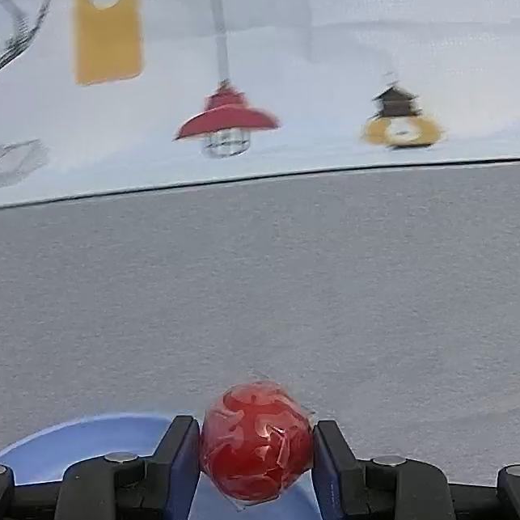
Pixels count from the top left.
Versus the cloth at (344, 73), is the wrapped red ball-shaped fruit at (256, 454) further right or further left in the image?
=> left
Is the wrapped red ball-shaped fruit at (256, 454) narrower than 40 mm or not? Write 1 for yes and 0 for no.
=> 1
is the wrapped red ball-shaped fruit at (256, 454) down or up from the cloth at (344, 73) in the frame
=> down
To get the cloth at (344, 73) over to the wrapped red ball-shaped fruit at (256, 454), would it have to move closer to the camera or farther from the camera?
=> closer
